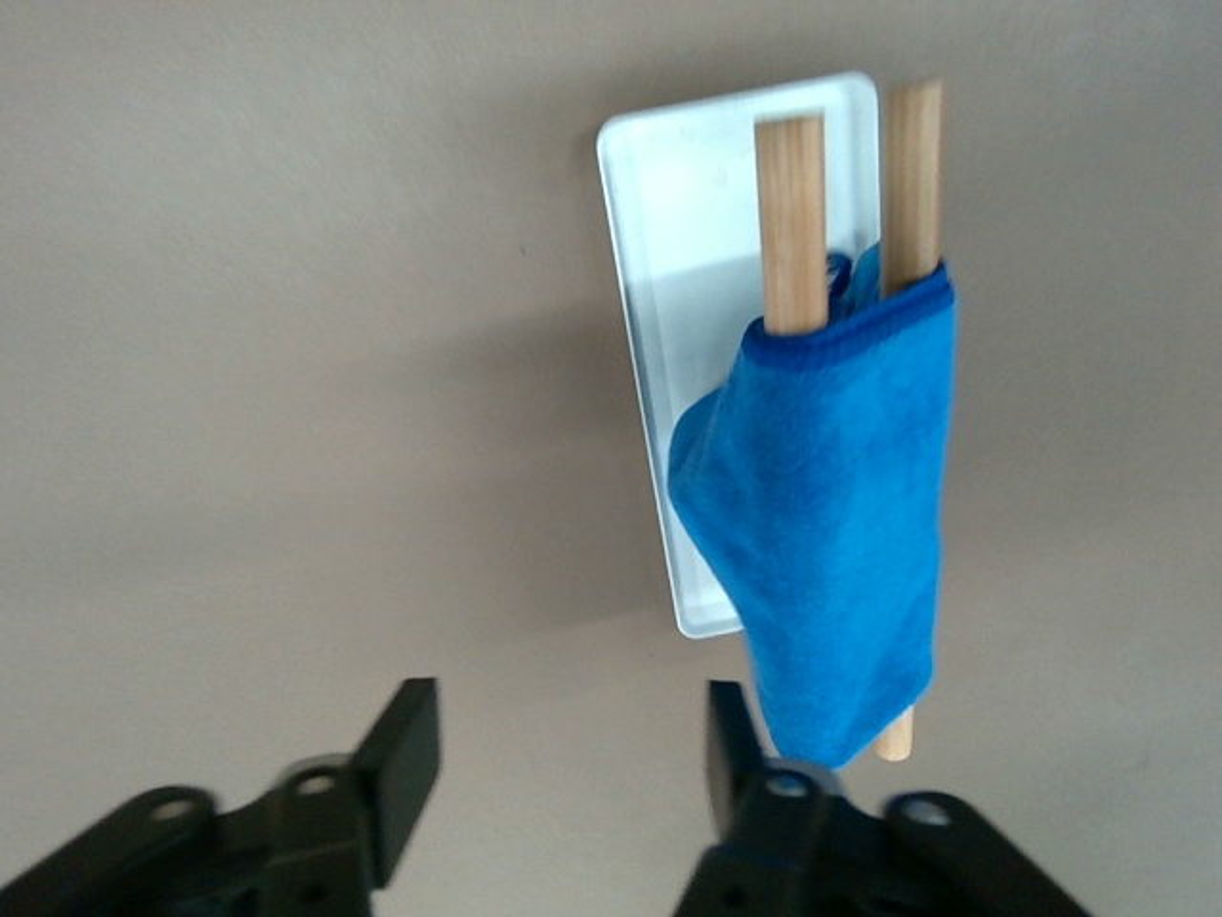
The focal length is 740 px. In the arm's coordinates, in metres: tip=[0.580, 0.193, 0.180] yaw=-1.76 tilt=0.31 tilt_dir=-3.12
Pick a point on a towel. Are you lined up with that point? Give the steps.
Towel: at (804, 482)
Where the gripper would land: (565, 449)
Error right in the picture ≈ 0.064 m
Error up in the picture ≈ 0.041 m (as if seen from straight overhead; perspective puts the point's pixel below the landing spot)
Picture right, in the arm's axes = (cos(yaw), sin(yaw)) = (cos(-1.76), sin(-1.76)) = (-0.188, -0.982)
Picture up, in the arm's axes = (-sin(yaw), cos(yaw)) = (0.982, -0.188)
Move = error right × picture right + error up × picture up = 0.064 × (-0.188, -0.982) + 0.041 × (0.982, -0.188) = (0.028, -0.071) m
Target = tip + move = (0.580, 0.193) + (0.028, -0.071) = (0.608, 0.122) m
Length of the move = √(0.028² + (-0.071)²) = 0.076 m
Lined up (within 0.02 m)? 0.076 ≥ 0.02, so no
